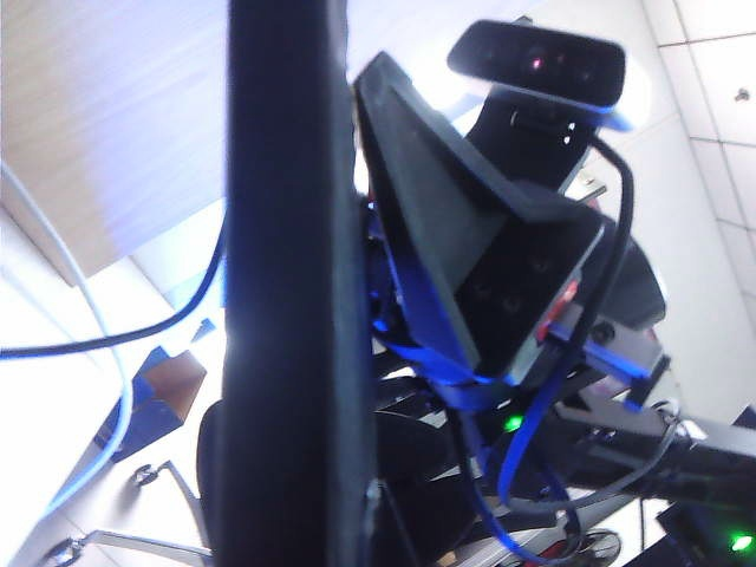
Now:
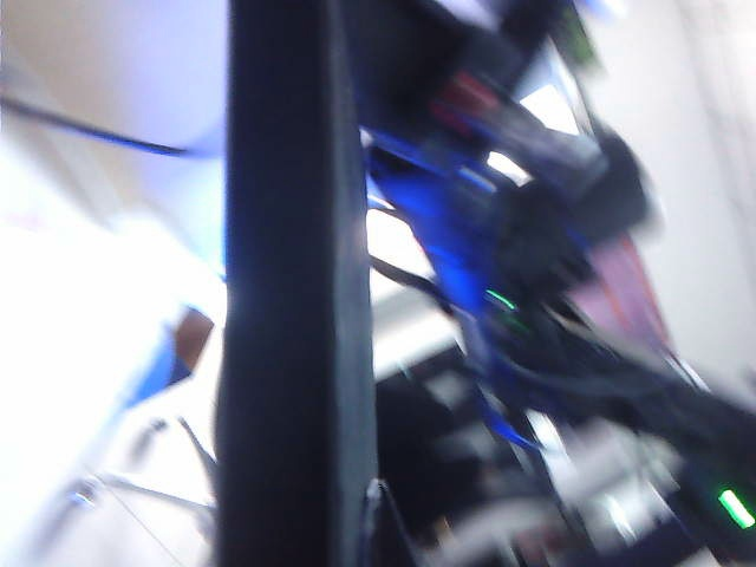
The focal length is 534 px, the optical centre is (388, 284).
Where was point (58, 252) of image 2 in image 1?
[10, 306]
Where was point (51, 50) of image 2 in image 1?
out of view
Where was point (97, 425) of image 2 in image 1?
[55, 485]
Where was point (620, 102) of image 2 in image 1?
hidden
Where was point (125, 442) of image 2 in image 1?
[112, 491]
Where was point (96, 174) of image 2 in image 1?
[49, 223]
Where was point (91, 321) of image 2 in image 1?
[47, 376]
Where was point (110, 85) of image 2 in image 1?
[58, 134]
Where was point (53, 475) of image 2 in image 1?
[8, 541]
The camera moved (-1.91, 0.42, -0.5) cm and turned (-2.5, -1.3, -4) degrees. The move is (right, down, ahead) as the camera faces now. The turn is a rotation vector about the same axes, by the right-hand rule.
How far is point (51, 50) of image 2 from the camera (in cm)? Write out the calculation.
In image 1: out of view, so can't triangulate
Depth by eye ≈ 40.4 cm
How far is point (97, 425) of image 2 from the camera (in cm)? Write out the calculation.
In image 1: (55, 485)
Lens distortion: small
With the camera's turn undone = (55, 485) rotated by (2.5, 1.3, 4) degrees = (64, 434)
Disparity in x = 64 − 97 = -33 px
Pixels from centre = 64 − 388 = -324 px
Depth = (focal length × move right − pixels from centre × move ahead) / disparity = (534 × (-1.91) − (-324) × (-0.5)) / (-33) = (-1019.94 − 162) / (-33) = -1181.94 / (-33) = 35.8 cm
